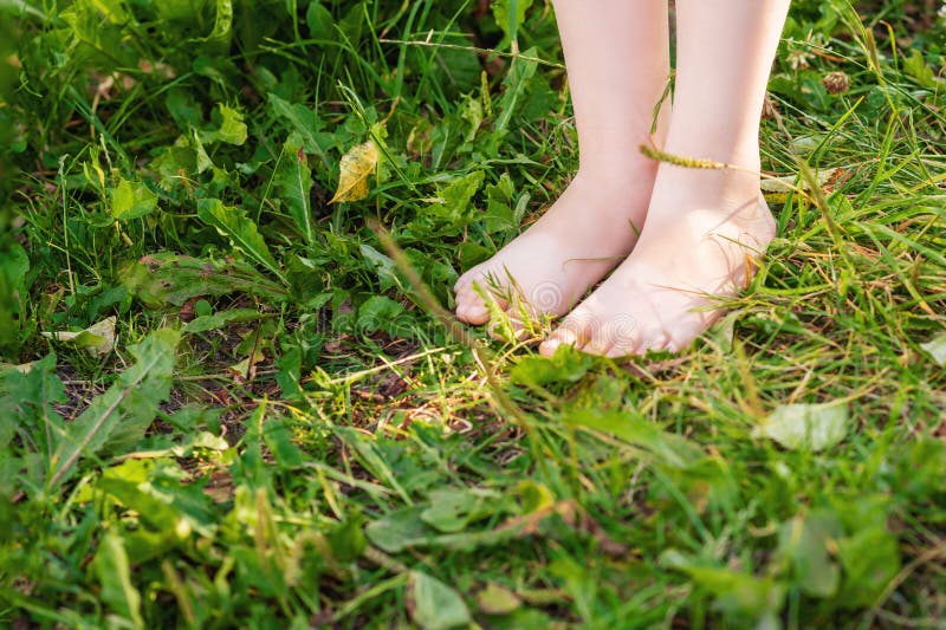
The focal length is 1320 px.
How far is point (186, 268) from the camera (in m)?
0.87
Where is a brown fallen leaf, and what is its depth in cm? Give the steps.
Location: (356, 173)
Opposite edges: (342, 201), (370, 141)
Size in pixels = √((370 − 342)² + (201 − 141)²) = 66 px
Real size ≈ 4.5 cm
Distance from the camera = focal length × real size / size in pixels = 1320 × 4.5 / 66 = 90.0 cm
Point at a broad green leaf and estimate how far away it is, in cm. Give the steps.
Location: (194, 279)
Opposite edges: (122, 277), (285, 288)
Size in pixels = √((285 − 122)² + (288 − 277)²) = 163 px
Real size ≈ 10.6 cm
Distance from the camera = focal length × real size / size in pixels = 1320 × 10.6 / 163 = 85.8 cm
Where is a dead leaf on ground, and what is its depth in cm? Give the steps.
Location: (90, 337)
Opposite edges: (44, 336), (114, 336)
Size in pixels = 114 − 44 = 70 px
Real size ≈ 4.4 cm
Distance from the camera = focal length × real size / size in pixels = 1320 × 4.4 / 70 = 83.0 cm
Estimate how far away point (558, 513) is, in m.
0.66
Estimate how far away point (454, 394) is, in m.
0.77
